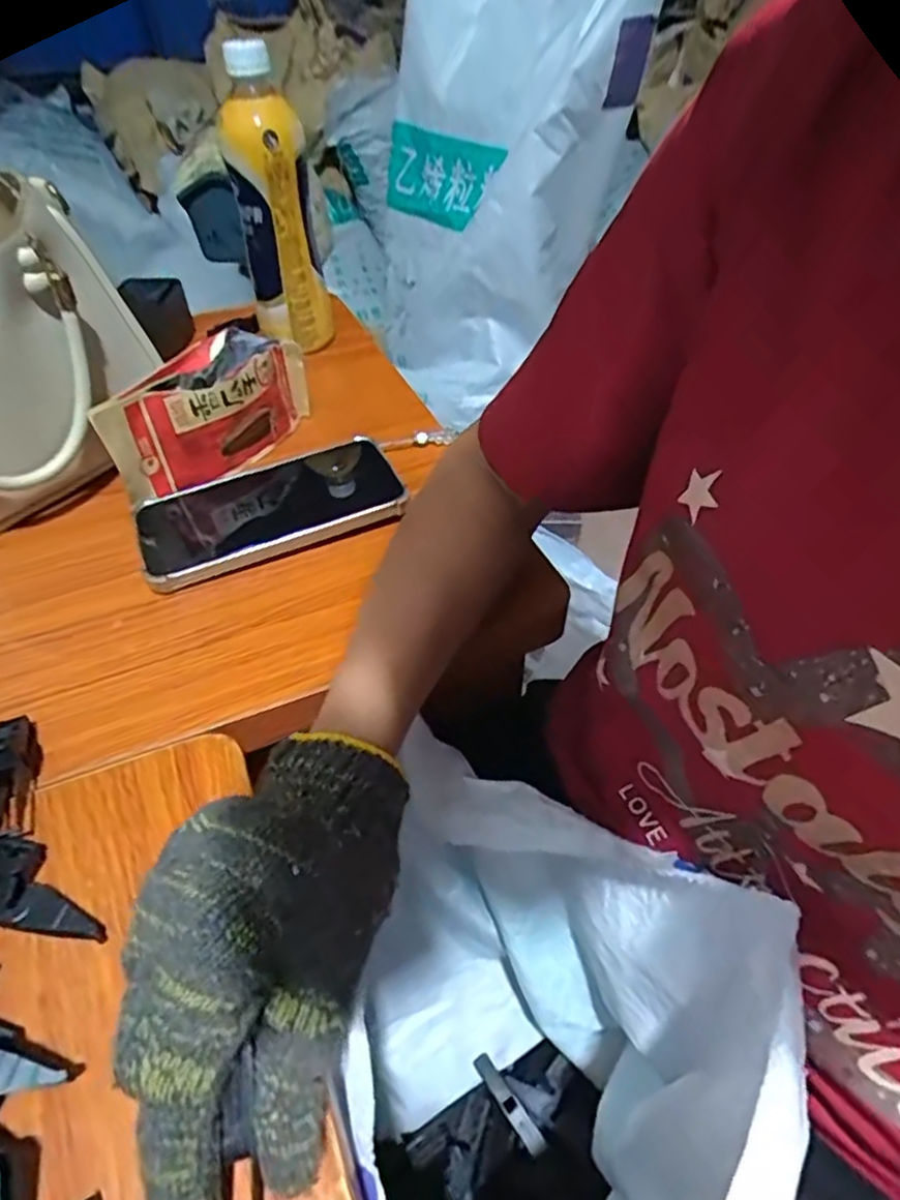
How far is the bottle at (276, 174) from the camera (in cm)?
55.1
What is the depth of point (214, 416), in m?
0.455
